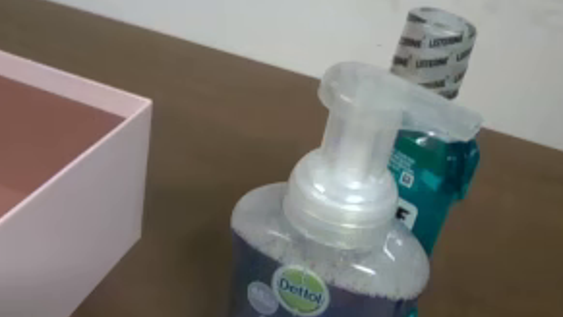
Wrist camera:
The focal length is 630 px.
(1) How far from the spot at pixel (384,196) is the spot at pixel (486,62), in metres?
Solution: My estimate is 0.407 meters.
(2) From the spot at pixel (293,89), how far is the spot at pixel (436,227), in metres?
Solution: Somewhere around 0.337 meters.
(3) am i right that the spot at pixel (486,62) is further from camera than the spot at pixel (324,232)
Solution: yes
(4) Which is closer: the spot at pixel (436,227), the spot at pixel (384,196)?
Solution: The nearer one is the spot at pixel (384,196).
